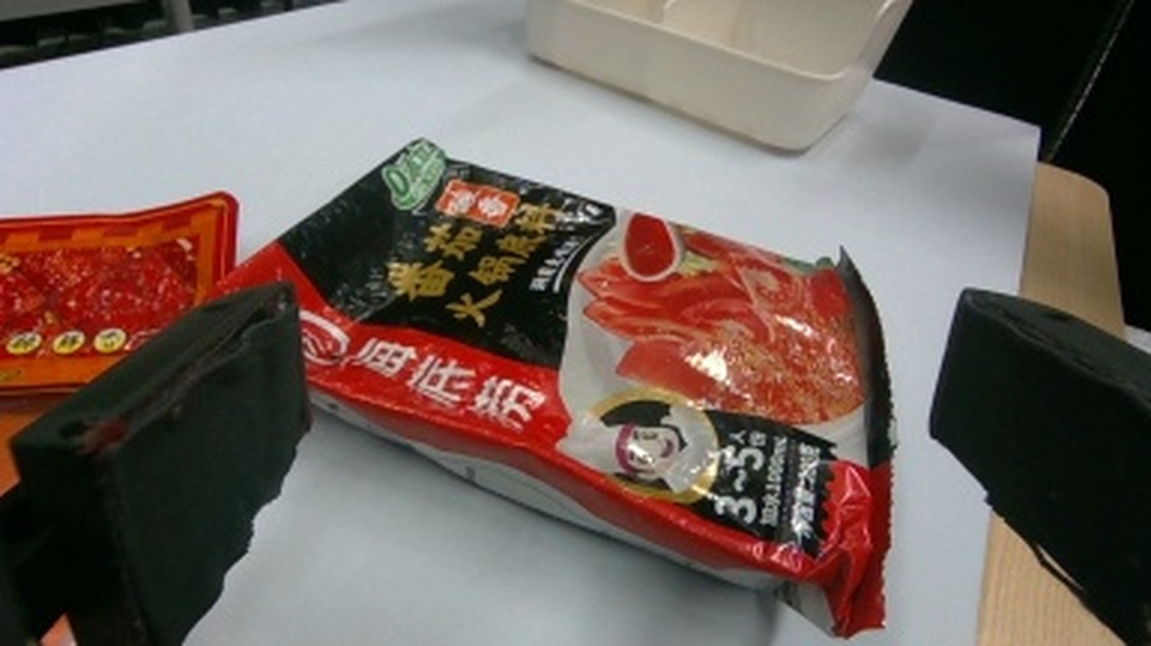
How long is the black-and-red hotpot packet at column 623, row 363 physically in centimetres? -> About 19.5 centimetres
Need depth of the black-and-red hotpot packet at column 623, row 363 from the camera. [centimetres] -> About 19.1 centimetres
